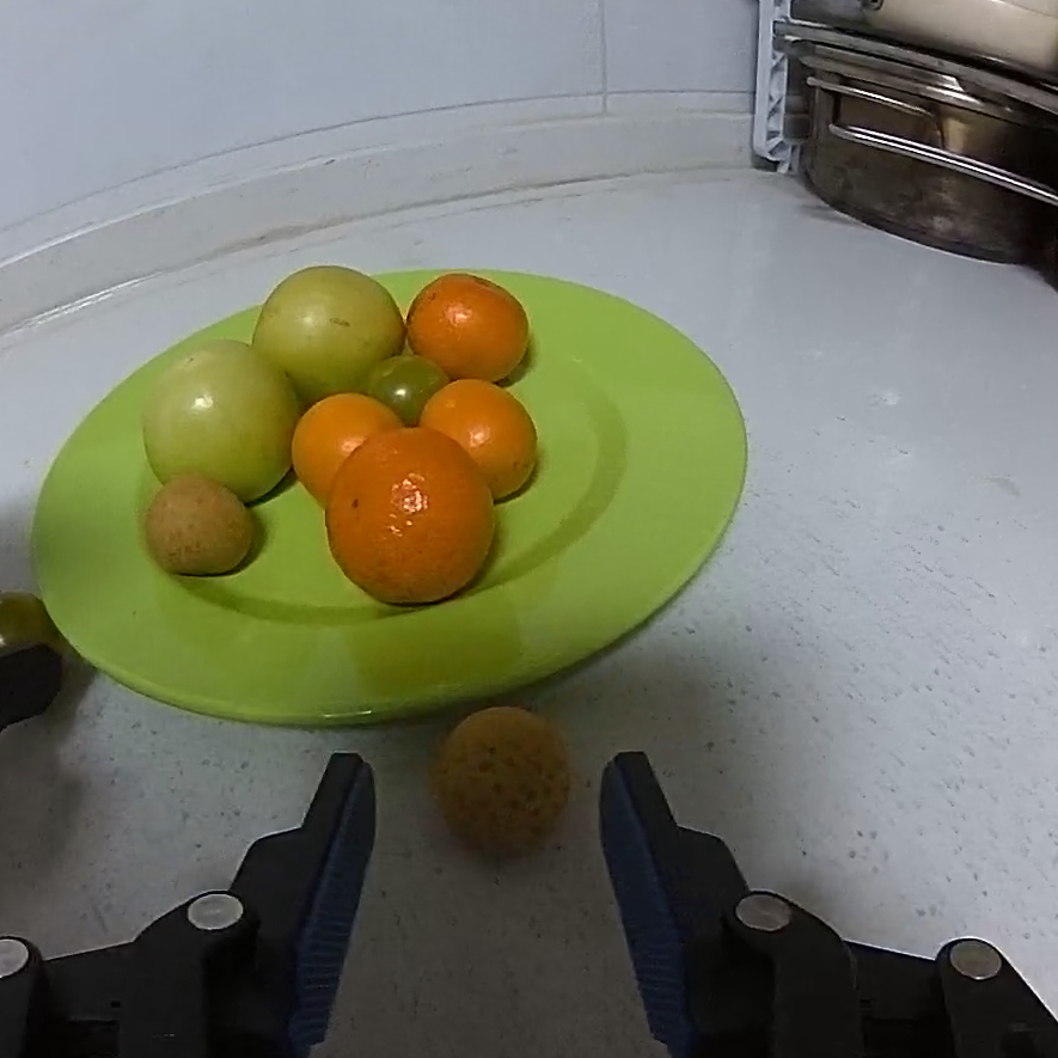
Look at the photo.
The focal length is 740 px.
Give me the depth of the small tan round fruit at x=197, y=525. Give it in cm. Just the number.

17.6

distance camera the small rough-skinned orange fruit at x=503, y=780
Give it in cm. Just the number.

12.7

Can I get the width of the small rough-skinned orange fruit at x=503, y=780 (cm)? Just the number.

2.6

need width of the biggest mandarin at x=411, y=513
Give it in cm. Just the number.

3.9

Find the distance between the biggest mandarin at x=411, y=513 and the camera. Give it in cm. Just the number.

15.7

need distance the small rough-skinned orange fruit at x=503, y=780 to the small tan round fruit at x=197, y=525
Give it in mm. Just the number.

103

